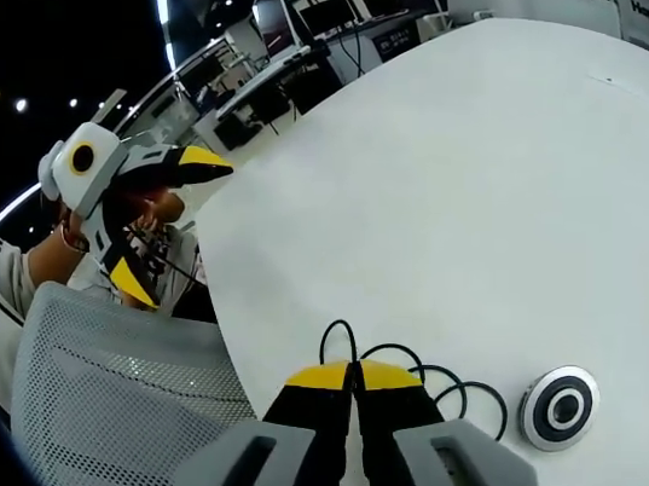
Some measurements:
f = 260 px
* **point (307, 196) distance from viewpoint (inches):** 10.7
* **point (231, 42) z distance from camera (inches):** 142.8
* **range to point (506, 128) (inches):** 7.2
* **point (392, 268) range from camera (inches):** 6.6
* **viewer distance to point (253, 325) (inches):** 7.9
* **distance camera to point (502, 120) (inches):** 7.6
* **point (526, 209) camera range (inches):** 5.3
